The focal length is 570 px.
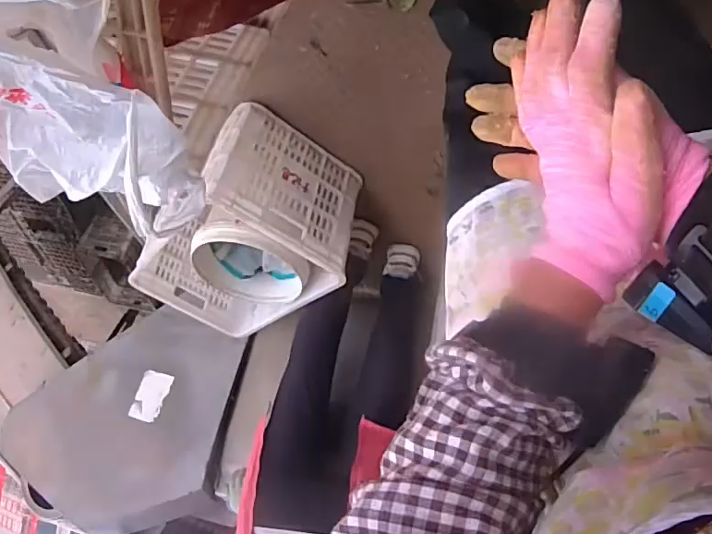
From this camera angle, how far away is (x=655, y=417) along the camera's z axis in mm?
284

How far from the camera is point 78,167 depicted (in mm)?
491

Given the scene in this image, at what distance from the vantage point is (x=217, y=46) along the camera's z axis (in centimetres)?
71.7

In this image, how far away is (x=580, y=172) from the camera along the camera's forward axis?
0.284 metres

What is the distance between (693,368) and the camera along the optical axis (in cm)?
29.5

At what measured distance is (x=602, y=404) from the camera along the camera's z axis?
0.307m

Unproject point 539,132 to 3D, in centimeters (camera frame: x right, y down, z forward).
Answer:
(10.7, -8.0, 31.6)

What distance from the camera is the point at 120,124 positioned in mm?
476

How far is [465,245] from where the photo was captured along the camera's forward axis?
54.9 cm

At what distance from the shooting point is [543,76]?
0.300 metres
